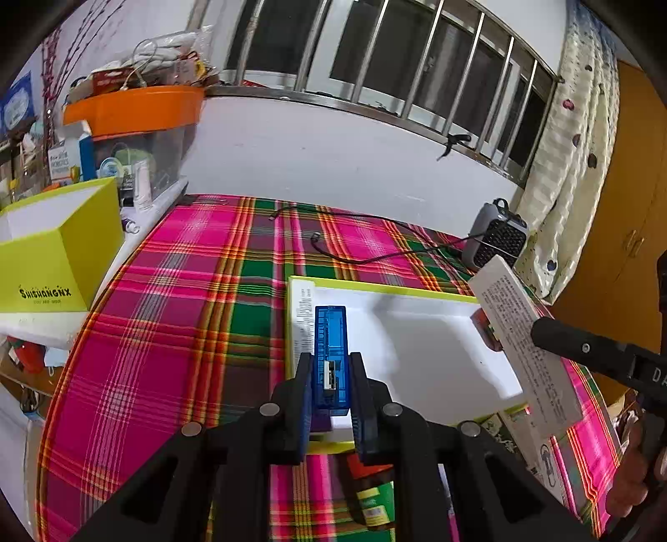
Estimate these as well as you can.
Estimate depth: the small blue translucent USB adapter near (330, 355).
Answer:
roughly 11.7 centimeters
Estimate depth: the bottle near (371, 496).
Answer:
roughly 11.6 centimeters
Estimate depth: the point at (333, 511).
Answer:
roughly 12.4 centimeters
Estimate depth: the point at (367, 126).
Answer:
roughly 53.7 centimeters
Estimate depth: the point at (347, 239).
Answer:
roughly 40.5 centimeters
